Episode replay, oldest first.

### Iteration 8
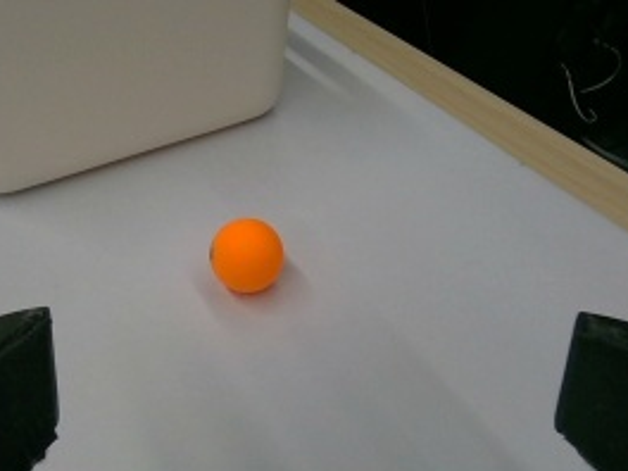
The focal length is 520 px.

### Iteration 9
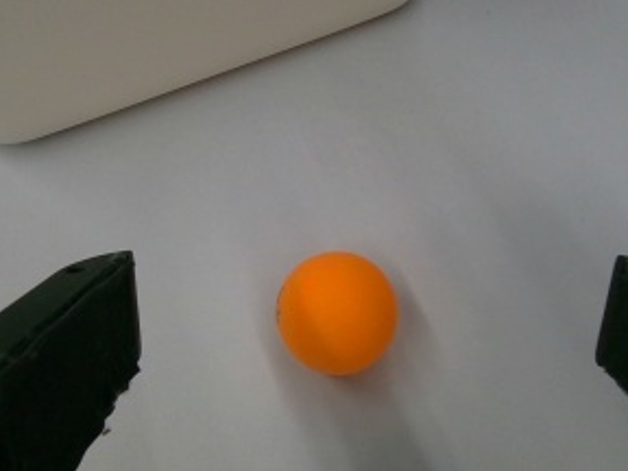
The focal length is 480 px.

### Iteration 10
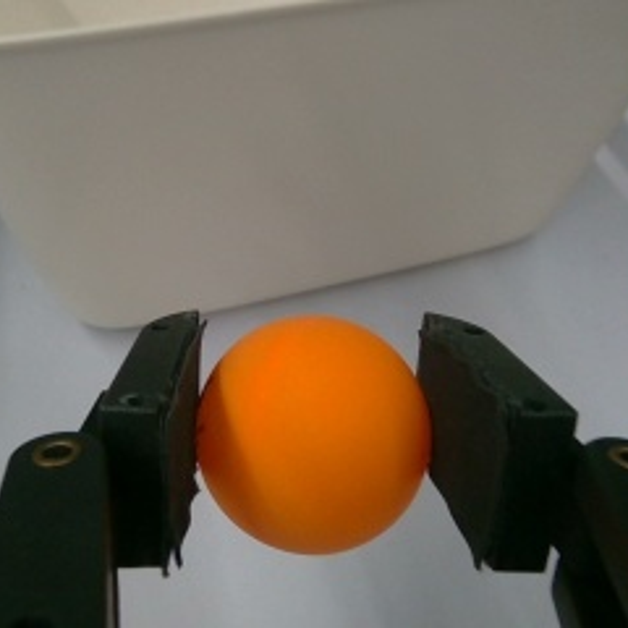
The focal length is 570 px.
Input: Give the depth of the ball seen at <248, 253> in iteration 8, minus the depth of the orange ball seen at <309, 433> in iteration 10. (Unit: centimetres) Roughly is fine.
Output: 18 centimeters
